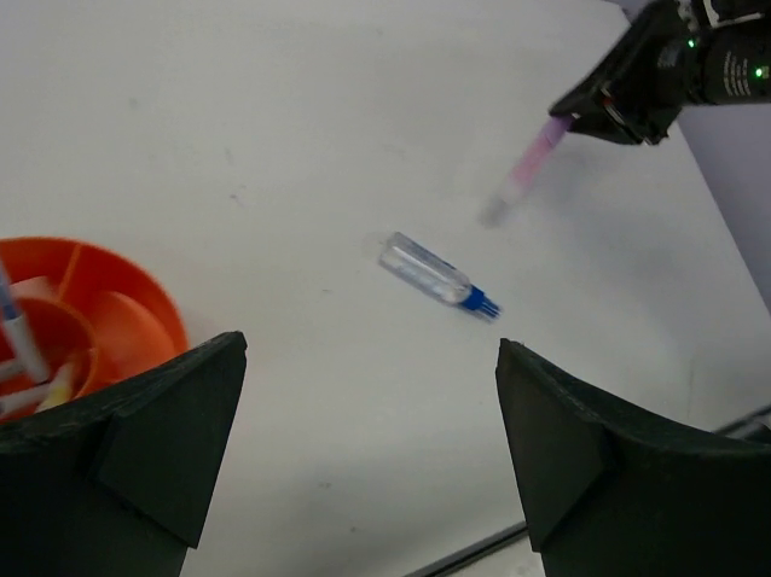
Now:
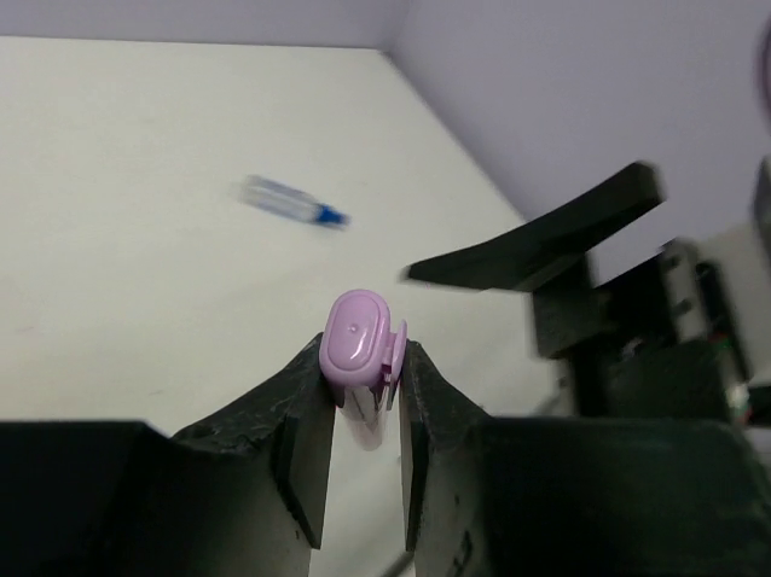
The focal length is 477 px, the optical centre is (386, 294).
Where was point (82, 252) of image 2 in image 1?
[303, 144]
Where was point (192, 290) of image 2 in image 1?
[387, 207]
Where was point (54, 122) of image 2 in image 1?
[308, 18]
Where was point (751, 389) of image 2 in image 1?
out of view
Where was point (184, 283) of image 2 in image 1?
[381, 198]
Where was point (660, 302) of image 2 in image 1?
moved
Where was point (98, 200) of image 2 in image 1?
[326, 100]
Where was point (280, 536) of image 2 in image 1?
on the gripper
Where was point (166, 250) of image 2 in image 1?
[373, 162]
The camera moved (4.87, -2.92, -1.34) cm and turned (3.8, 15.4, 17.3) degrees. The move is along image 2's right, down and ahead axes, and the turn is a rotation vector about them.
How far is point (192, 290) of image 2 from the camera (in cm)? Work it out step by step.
Same point in image 1: (387, 207)
Lens distortion: small
Without the rotation = (387, 207) rotated by (-3.8, -15.4, -17.3) degrees = (236, 260)
Shift in x = 236 - 192 = 44 px
Pixels from centre = 236 - 386 = -150 px
Depth = (focal length * move right - pixels from centre * move ahead) / shift = (477 * 4.87 - (-150) * (-1.34)) / 44 = (2322.99 - 201) / 44 = 2121.99 / 44 = 48.2 cm
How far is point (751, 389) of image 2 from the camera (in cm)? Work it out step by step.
Same point in image 1: out of view, so can't triangulate
Depth ≈ 20.4 cm
